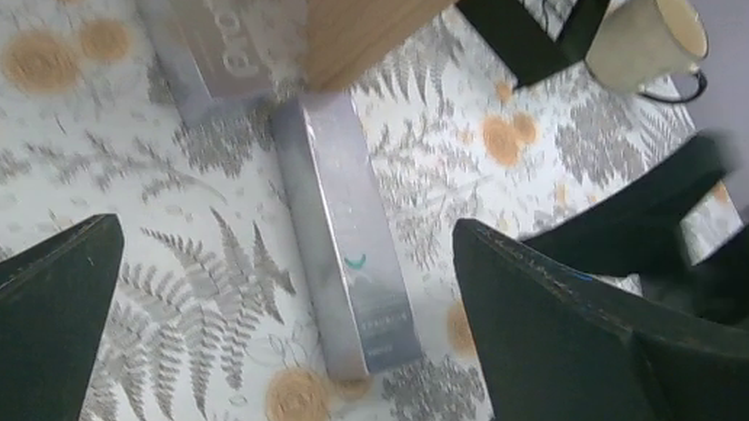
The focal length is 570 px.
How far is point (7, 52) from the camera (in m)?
0.307
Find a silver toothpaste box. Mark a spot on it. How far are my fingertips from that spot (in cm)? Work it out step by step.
Where the fingertips would meet: pixel (285, 229), depth ≈ 14.9 cm
Silver toothpaste box: pixel (357, 293), depth ≈ 31.8 cm
Forward = object depth − fingertip depth = 31.8 − 14.9 = 16.9 cm
Right of the fingertips ≈ 3.9 cm
Down from the fingertips ≈ 5.6 cm
Total distance = √(forward² + right² + down²) = √(16.9² + 3.9² + 5.6²) = 18.2 cm
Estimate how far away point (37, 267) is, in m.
0.105
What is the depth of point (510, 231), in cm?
45.6
